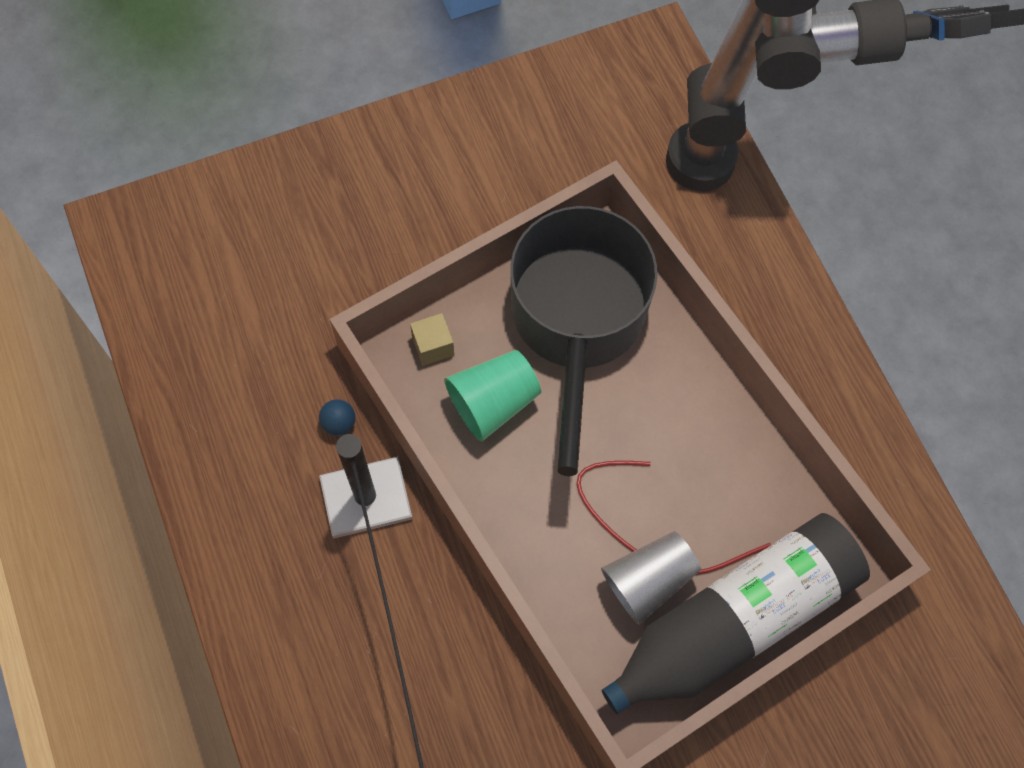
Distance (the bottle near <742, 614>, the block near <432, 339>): 0.47 metres
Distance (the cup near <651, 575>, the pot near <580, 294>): 0.38 metres
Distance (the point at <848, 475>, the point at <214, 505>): 0.72 metres
